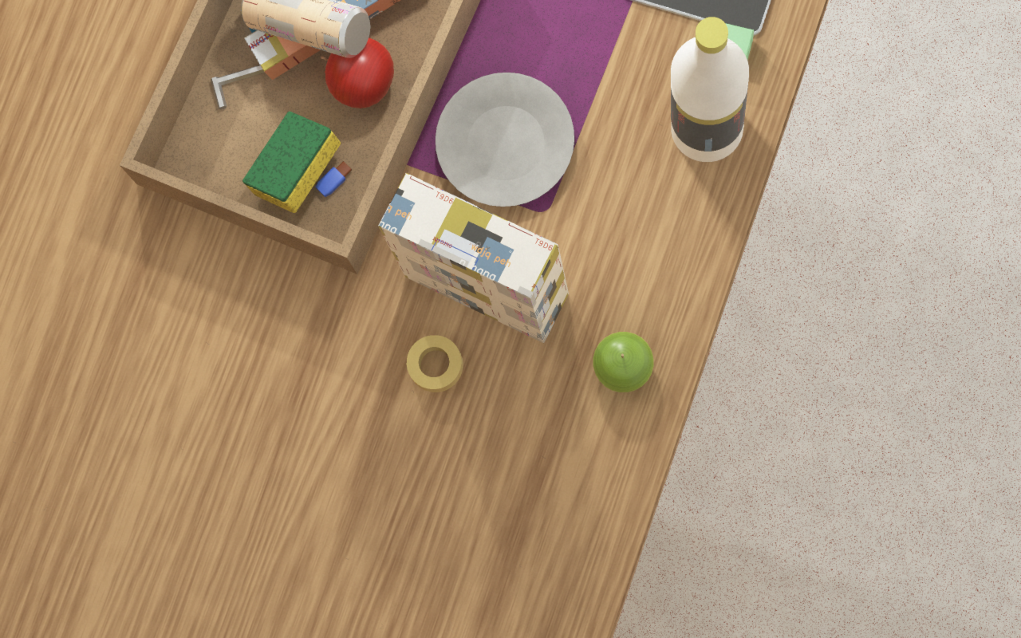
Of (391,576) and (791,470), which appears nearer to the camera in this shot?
(391,576)

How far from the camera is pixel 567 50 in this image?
234.0 cm

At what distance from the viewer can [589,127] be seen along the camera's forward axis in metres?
2.321

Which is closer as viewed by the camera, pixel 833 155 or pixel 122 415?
pixel 122 415

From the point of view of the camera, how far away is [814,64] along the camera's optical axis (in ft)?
10.147

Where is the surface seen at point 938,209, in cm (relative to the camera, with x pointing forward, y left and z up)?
(303.7, -59.2, 15.2)

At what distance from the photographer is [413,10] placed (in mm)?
2359

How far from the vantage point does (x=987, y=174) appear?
9.981 feet

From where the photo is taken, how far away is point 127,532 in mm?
2269

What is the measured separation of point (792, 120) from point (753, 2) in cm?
76.6

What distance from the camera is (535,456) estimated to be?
2254mm

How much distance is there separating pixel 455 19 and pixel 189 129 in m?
0.314

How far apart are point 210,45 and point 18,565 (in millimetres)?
588

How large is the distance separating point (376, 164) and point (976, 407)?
105.0 cm

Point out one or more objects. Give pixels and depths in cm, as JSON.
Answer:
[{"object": "plug", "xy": [333, 179], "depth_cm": 231.7}, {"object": "can", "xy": [311, 23], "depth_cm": 224.7}]

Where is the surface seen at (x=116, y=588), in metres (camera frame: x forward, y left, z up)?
(2.257, 0.405, -0.278)

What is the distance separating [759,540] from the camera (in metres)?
2.962
